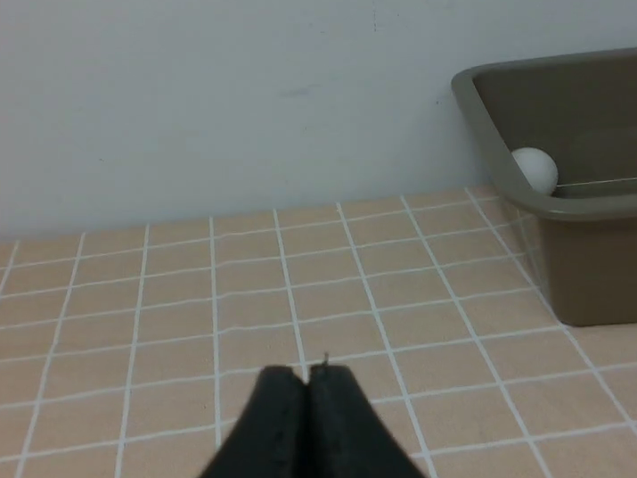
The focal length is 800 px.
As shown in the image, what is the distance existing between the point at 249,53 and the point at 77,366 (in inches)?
9.33

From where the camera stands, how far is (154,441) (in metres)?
0.379

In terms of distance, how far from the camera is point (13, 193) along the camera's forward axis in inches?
22.57

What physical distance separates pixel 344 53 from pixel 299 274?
0.518 ft

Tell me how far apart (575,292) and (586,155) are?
191mm

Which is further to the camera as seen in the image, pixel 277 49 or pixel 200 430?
pixel 277 49

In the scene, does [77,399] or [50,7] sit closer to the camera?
[77,399]

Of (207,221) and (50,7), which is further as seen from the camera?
(207,221)

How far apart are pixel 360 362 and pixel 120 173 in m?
0.251

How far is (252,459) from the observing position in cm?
8.8

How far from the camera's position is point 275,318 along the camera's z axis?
461 millimetres

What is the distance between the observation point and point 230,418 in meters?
0.389

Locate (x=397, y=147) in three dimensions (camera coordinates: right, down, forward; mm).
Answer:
(58, -67, 586)

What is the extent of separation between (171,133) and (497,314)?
0.260 m

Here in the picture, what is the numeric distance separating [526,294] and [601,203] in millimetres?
108

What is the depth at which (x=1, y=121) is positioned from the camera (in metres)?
0.545

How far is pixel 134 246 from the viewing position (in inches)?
21.66

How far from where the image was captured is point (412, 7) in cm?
53.6

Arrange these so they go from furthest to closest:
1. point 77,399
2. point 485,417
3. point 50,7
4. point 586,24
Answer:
point 586,24
point 50,7
point 77,399
point 485,417

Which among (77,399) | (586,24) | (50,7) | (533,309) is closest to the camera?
(77,399)

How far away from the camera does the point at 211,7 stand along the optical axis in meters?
0.521

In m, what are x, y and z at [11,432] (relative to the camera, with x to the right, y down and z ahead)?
(-0.150, 0.095, 0.392)

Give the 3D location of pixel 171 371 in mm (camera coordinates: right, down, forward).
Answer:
(-78, 70, 424)
